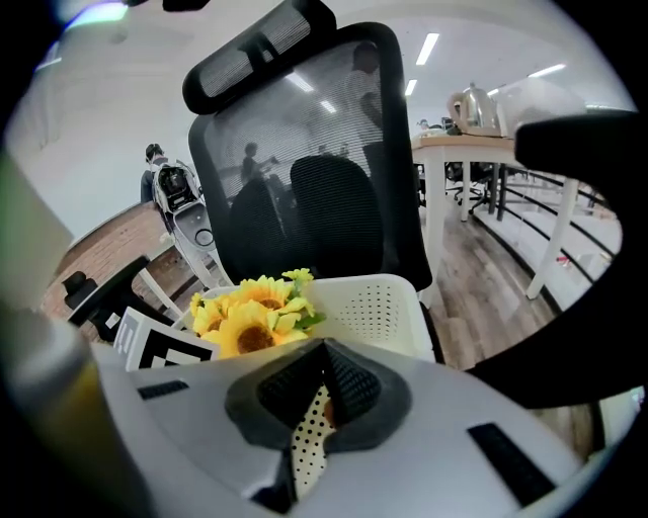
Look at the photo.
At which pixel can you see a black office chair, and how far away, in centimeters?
(303, 171), 23 cm

